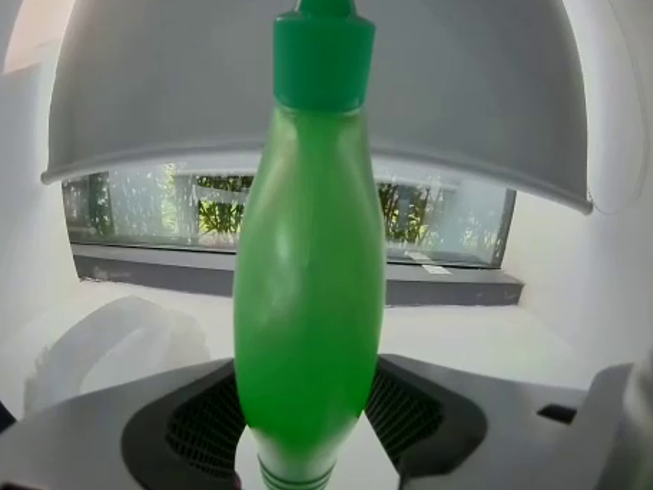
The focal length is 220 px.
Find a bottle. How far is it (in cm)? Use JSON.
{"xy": [311, 303], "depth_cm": 6.3}
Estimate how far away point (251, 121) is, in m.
0.166
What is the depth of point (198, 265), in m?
0.318
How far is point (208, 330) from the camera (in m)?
0.251
